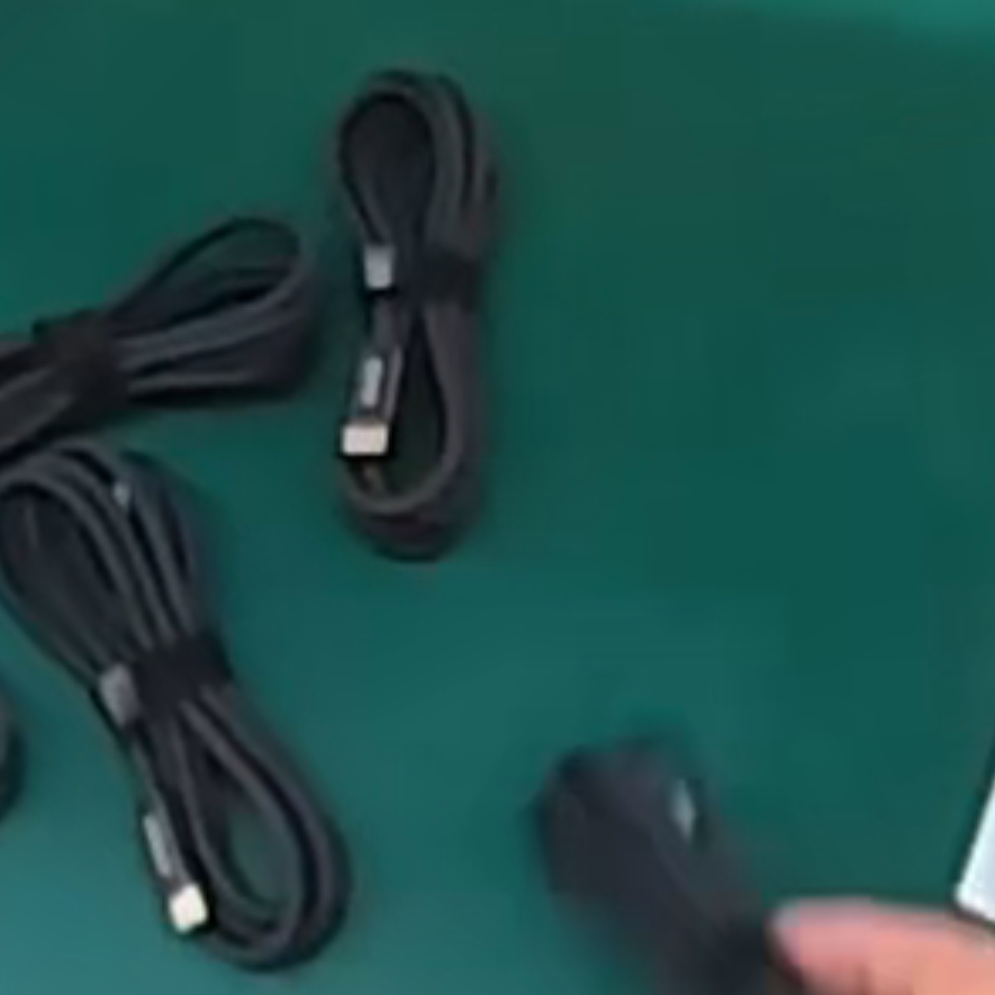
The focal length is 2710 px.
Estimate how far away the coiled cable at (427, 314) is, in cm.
57.3
